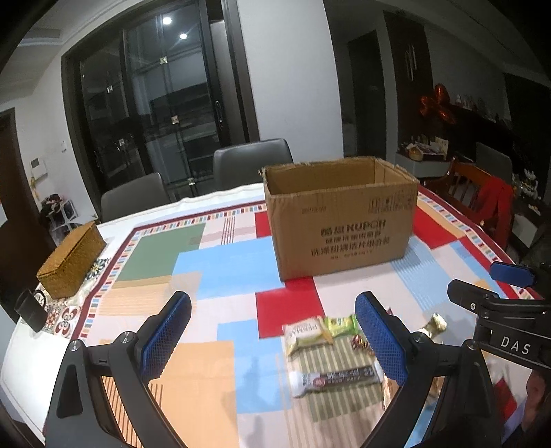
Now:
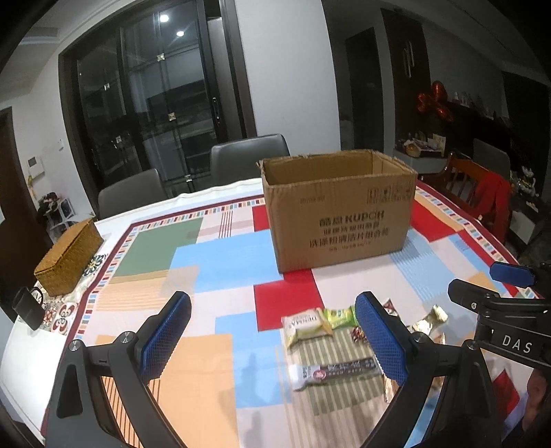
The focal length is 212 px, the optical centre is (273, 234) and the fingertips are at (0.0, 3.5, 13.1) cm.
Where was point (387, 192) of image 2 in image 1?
[389, 202]
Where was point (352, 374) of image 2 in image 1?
[351, 382]
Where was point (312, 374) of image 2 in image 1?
[312, 381]
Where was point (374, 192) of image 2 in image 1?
[375, 201]
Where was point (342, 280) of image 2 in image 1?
[343, 288]
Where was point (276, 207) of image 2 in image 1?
[278, 218]
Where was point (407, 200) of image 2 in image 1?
[409, 209]
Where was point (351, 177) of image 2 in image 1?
[353, 187]
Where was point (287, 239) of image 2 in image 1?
[289, 248]
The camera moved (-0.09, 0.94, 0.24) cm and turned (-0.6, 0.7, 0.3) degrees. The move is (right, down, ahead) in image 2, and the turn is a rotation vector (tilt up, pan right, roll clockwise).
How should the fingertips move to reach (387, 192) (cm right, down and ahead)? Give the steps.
Same point in image 1: (389, 202)
Lens distortion: too large to triangulate
Estimated depth ≈ 26.4 cm
Right of the camera ≈ 16.1 cm
Down from the camera ≈ -5.9 cm
From the fingertips = (right, down, depth) - fingertips = (16.1, -5.9, 26.4) - (0.0, 3.5, 13.1) = (16.1, -9.4, 13.3) cm
Between the fingers? no
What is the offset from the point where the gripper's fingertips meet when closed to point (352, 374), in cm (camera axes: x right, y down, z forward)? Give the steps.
Same point in image 1: (351, 382)
Lens distortion: too large to triangulate
Estimated depth ≈ 18.2 cm
Right of the camera ≈ 8.6 cm
Down from the camera ≈ 15.3 cm
From the fingertips = (right, down, depth) - fingertips = (8.6, 15.3, 18.2) - (0.0, 3.5, 13.1) = (8.6, 11.8, 5.1) cm
Between the fingers? no
